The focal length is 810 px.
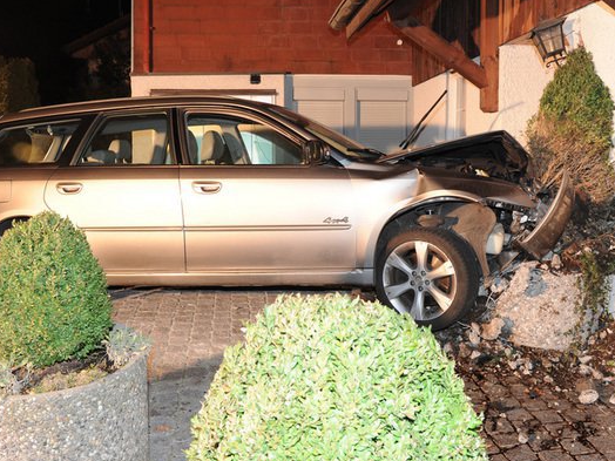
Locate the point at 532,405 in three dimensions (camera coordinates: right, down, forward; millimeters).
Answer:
(1449, 1128, 5257)

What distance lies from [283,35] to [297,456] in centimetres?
1243

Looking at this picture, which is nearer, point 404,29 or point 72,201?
point 72,201

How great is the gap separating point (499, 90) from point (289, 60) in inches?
212

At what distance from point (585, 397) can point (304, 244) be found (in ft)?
8.47

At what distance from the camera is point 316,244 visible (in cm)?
683

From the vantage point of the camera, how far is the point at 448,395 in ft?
7.43

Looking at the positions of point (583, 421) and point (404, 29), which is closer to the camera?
point (583, 421)

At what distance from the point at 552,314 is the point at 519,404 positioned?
116 cm

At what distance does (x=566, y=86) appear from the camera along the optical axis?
270 inches

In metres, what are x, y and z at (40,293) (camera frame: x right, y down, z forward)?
(-1.29, 0.31, 3.91)

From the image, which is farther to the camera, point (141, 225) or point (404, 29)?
point (404, 29)

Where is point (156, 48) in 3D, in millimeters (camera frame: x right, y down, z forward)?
(-2541, -3064, 13654)

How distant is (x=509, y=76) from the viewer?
928 centimetres

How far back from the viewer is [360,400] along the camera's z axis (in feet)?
6.91

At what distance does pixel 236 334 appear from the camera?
21.4 feet

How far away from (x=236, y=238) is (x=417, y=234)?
151 centimetres

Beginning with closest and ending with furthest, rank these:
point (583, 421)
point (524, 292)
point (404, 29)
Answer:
point (583, 421) < point (524, 292) < point (404, 29)

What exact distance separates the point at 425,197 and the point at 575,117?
4.54ft

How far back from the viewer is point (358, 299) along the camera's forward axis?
2549mm

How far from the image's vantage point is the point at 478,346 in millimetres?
6331

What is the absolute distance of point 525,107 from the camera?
9093mm

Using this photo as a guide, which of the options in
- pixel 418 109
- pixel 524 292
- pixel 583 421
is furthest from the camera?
pixel 418 109
